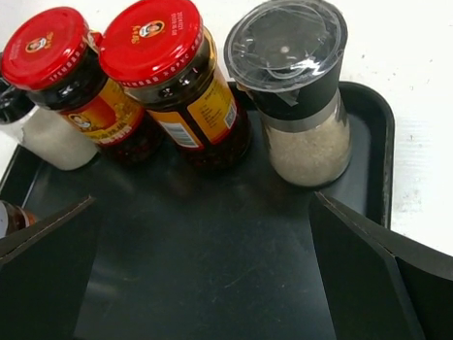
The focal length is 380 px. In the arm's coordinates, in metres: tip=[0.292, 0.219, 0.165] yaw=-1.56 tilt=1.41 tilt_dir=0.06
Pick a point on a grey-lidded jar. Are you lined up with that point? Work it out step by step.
Grey-lidded jar: pixel (285, 49)
Where the gripper would land if lowered straight down: (278, 280)
Error right in the image ~ 0.038 m
Error up in the image ~ 0.080 m
Image right, in the arm's axes = (cos(yaw), sin(yaw)) = (cos(-1.56), sin(-1.56)) = (0.011, -1.000)
Image up, in the arm's axes = (-sin(yaw), cos(yaw)) = (1.000, 0.011)
Move = error right * image right + error up * image up = 0.038 * (0.011, -1.000) + 0.080 * (1.000, 0.011) = (0.080, -0.037) m
Target = tip + move = (0.292, 0.219) + (0.080, -0.037) = (0.372, 0.182) m
Length of the move = sqrt(0.080**2 + (-0.037)**2) = 0.088 m
Lined up (within 0.02 m)? 0.088 >= 0.02, so no
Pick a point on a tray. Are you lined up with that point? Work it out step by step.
Tray: pixel (206, 290)
Where the gripper would land if lowered straight down: (278, 280)
Error right in the image ~ -0.054 m
Error up in the image ~ -0.003 m
Image right, in the arm's axes = (cos(yaw), sin(yaw)) = (cos(-1.56), sin(-1.56)) = (0.011, -1.000)
Image up, in the arm's axes = (-sin(yaw), cos(yaw)) = (1.000, 0.011)
Move = error right * image right + error up * image up = -0.054 * (0.011, -1.000) + (-0.003) * (1.000, 0.011) = (-0.004, 0.054) m
Target = tip + move = (0.292, 0.219) + (-0.004, 0.054) = (0.288, 0.273) m
Length of the move = sqrt((-0.004)**2 + 0.054**2) = 0.054 m
Lined up (within 0.02 m)? 0.054 >= 0.02, so no
